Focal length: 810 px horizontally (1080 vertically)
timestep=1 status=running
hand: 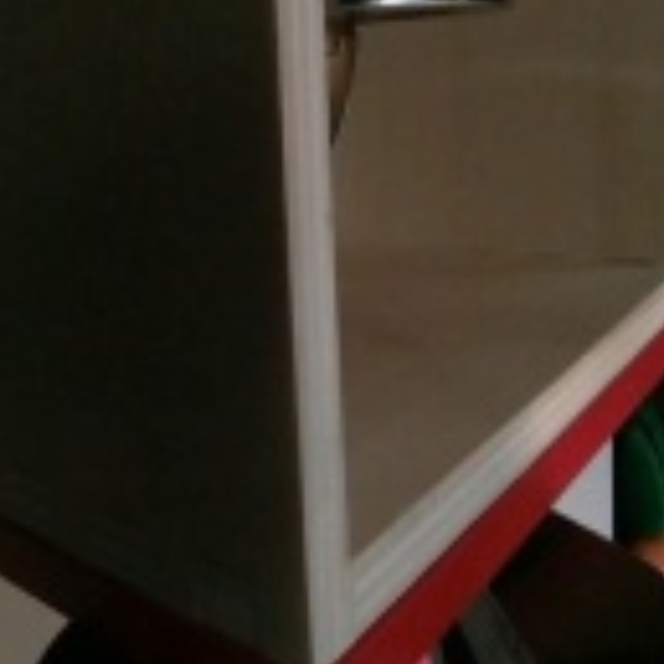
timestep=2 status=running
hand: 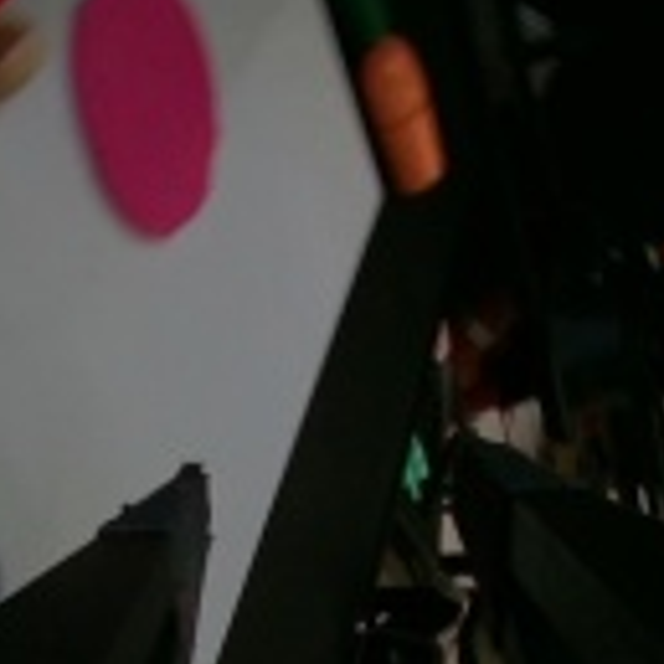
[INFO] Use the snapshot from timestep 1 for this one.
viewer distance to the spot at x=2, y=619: 15 cm
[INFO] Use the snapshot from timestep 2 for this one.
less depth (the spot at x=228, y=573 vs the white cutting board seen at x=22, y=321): the white cutting board seen at x=22, y=321
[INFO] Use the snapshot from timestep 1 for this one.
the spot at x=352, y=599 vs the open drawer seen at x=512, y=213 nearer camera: the spot at x=352, y=599
